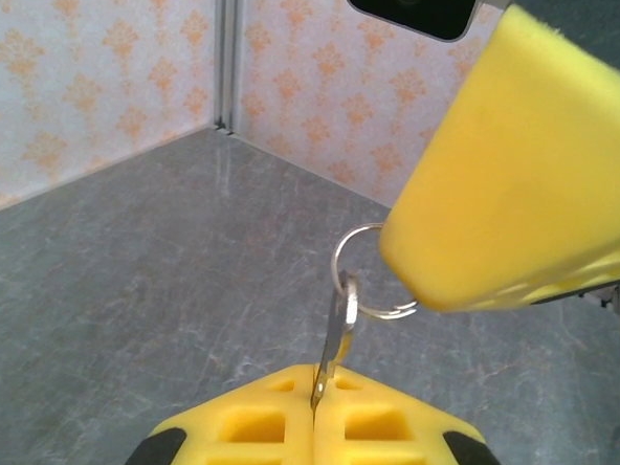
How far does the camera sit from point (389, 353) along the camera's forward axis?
42.3 centimetres

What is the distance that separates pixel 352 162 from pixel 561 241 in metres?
0.699

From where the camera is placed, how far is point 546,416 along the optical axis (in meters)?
0.392

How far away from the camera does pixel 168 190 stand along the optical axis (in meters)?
0.585

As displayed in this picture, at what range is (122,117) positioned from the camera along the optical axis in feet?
2.089

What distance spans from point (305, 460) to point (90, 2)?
0.635 meters

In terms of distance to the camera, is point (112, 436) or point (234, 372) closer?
point (112, 436)

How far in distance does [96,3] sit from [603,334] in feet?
2.491

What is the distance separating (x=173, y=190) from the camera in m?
0.587

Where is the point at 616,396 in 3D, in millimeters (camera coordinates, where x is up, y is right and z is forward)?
(-169, 317, 423)

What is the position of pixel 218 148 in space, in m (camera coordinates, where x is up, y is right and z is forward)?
(0.144, -0.157, 0.703)

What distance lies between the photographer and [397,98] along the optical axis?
0.640 m

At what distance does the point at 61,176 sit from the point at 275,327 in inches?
15.73

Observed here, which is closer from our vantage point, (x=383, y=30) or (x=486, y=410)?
(x=486, y=410)

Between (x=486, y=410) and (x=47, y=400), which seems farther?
(x=486, y=410)

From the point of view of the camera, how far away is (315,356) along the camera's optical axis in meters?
0.405

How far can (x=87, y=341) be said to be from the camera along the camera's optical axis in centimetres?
37.7
